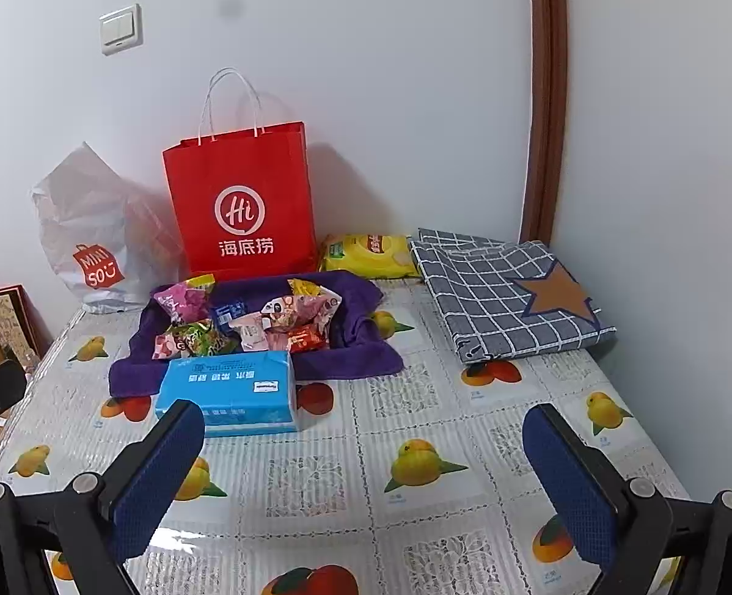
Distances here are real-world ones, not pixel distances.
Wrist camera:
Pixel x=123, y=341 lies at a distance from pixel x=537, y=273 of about 72.4 centimetres.
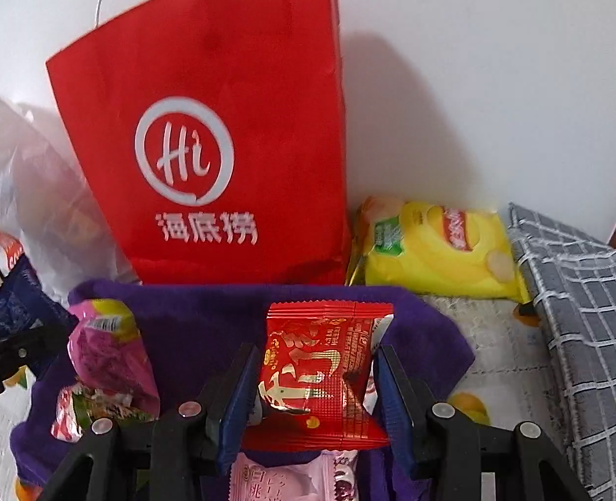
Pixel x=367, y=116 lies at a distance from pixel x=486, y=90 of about 13.4 centimetres.
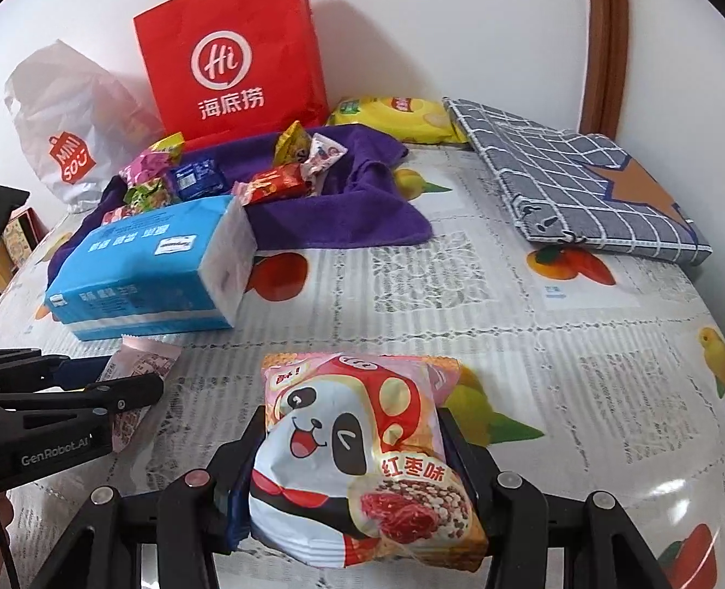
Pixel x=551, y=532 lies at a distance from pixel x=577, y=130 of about 65.8 centimetres.
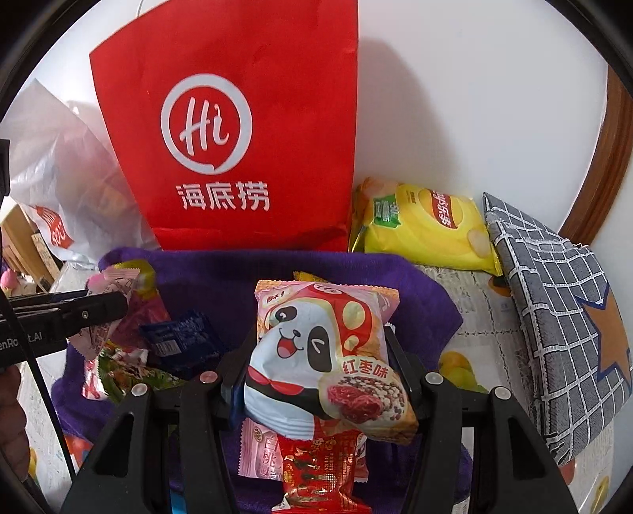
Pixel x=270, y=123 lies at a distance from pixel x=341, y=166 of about 5.8 centimetres.
